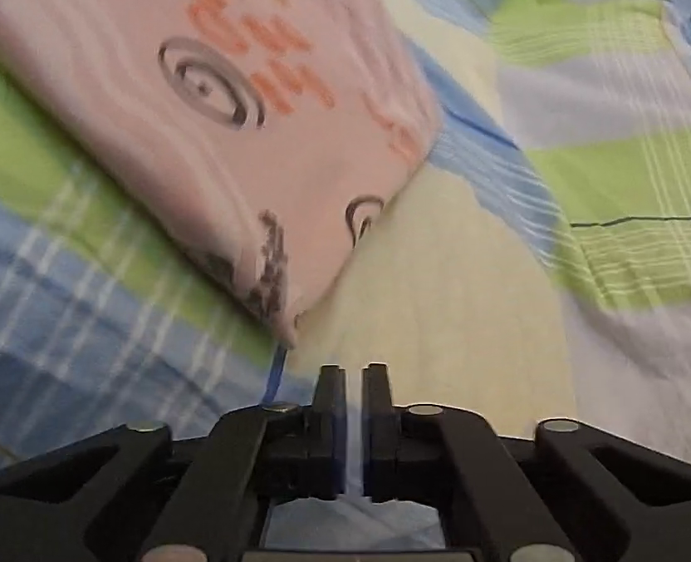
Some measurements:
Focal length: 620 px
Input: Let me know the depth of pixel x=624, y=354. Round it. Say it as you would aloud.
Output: thirty-two centimetres
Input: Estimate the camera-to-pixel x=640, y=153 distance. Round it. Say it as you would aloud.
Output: forty centimetres
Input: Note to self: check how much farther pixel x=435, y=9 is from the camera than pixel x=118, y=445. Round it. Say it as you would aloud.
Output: forty-four centimetres
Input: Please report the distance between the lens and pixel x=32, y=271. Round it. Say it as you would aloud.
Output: twelve centimetres
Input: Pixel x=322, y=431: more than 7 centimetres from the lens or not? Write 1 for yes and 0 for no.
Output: 1
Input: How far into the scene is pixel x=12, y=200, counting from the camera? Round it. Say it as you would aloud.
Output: twelve centimetres
